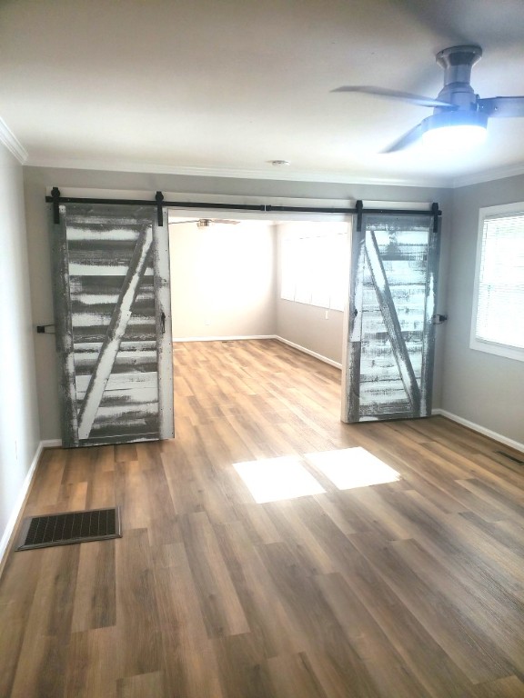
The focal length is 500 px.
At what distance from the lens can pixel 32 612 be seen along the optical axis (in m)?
2.27

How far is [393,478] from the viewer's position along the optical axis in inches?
146

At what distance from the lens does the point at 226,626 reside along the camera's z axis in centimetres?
219

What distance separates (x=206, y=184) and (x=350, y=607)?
11.1 ft

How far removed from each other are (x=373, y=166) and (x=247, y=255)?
5883mm

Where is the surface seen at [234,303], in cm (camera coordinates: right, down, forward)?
(-55, -91, 995)

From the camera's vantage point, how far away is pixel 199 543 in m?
2.85

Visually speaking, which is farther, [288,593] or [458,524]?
[458,524]

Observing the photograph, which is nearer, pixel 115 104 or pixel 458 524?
pixel 115 104

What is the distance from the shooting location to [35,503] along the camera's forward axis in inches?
131

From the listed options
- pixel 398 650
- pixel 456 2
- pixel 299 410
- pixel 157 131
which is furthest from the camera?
pixel 299 410

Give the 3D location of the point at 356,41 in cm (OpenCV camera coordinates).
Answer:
(34, -110, 180)

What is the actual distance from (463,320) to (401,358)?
686mm

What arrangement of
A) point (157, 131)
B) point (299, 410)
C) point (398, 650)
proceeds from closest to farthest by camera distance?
point (398, 650), point (157, 131), point (299, 410)

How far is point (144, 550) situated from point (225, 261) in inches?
298

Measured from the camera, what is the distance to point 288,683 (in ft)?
6.21

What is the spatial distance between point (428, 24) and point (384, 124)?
1214 mm

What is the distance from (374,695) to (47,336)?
11.3 ft

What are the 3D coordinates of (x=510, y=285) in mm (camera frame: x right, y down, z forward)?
(2105, -535, 4258)

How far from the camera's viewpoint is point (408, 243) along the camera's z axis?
4816mm

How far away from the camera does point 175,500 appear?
3.37 metres

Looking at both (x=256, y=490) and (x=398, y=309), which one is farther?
(x=398, y=309)

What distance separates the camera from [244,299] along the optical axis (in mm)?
10016
